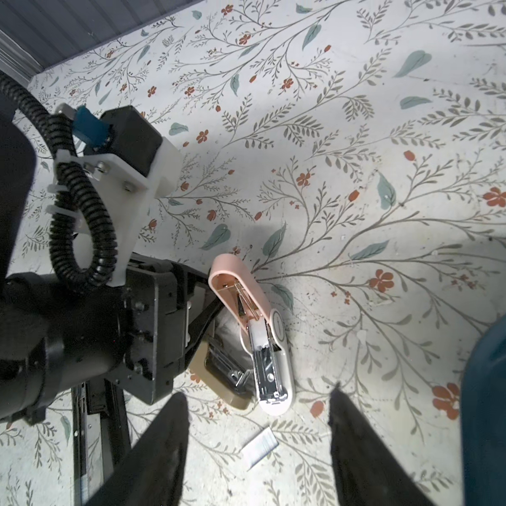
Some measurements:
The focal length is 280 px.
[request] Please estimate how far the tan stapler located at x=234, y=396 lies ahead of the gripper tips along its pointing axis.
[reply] 0.077 m
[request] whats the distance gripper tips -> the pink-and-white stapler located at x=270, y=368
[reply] 0.109 m
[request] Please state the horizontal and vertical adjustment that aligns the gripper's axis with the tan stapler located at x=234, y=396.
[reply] left by 0.017 m / down by 0.096 m
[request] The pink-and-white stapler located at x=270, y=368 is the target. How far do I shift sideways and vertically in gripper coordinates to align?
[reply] right by 0.010 m / down by 0.073 m
